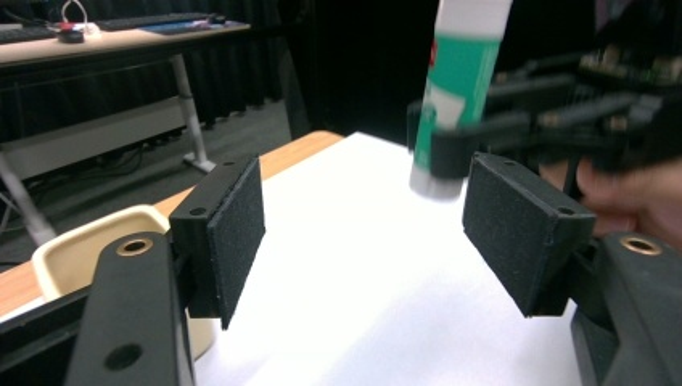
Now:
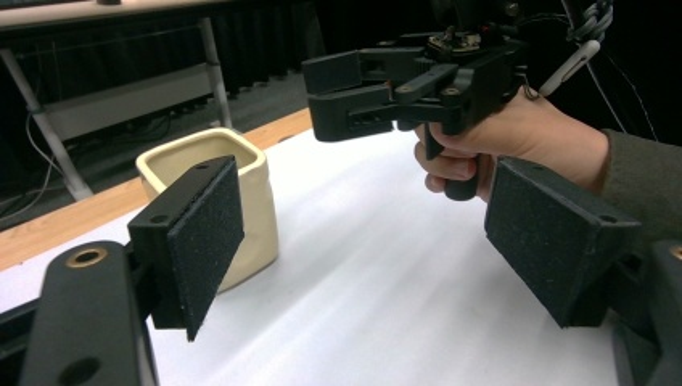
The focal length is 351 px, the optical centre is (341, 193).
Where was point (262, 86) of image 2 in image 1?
[239, 115]
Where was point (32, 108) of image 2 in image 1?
out of view
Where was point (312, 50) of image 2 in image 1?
[285, 83]
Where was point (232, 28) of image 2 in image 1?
[207, 60]
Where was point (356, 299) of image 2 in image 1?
out of view
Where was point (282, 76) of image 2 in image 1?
[259, 105]
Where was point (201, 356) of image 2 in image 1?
out of view
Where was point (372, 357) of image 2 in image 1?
out of view
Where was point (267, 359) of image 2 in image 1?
out of view
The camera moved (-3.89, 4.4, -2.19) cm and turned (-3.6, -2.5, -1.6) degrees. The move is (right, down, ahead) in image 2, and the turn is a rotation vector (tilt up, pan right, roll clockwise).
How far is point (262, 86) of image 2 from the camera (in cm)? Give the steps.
In image 1: (239, 115)
Lens distortion: small
Corrected for the turn = (239, 115) rotated by (3.6, 2.5, 1.6) degrees = (256, 90)
Disparity in x = 256 - 262 = -6 px, too small to triangulate
Estimated depth ≈ 252.1 cm
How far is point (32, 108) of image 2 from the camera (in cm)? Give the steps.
In image 1: out of view, so can't triangulate
Estimated depth ≈ 127.8 cm
